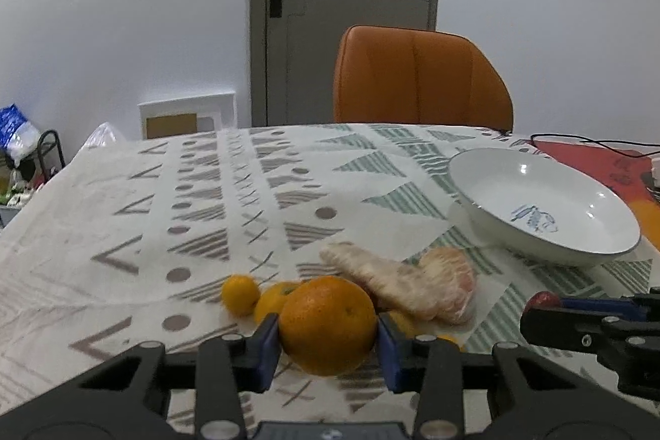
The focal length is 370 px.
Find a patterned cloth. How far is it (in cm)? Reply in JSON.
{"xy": [123, 254], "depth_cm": 25.8}
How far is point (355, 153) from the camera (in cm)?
44.1
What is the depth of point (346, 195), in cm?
34.6
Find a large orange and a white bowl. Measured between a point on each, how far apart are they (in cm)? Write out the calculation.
Large orange: pixel (326, 319), depth: about 13.1 cm
White bowl: pixel (540, 207), depth: about 35.2 cm
Offset in the image plane: about 23.3 cm
Depth offset = 35.2 - 13.1 = 22.1 cm
Distance = sqrt(offset in the image plane^2 + depth offset^2) = sqrt(23.3^2 + 22.1^2) = 32.1 cm
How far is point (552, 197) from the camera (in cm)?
36.2
